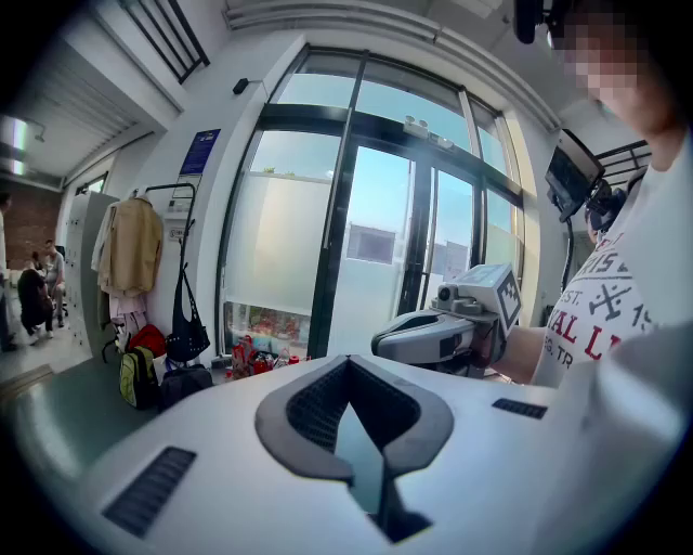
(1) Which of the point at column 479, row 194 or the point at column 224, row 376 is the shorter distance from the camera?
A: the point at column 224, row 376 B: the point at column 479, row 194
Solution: A
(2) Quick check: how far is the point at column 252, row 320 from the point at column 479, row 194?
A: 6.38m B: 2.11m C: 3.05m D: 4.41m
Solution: C
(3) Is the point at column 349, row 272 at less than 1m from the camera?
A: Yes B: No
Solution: B
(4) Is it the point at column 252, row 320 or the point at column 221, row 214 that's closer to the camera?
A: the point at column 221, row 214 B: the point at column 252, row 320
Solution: A
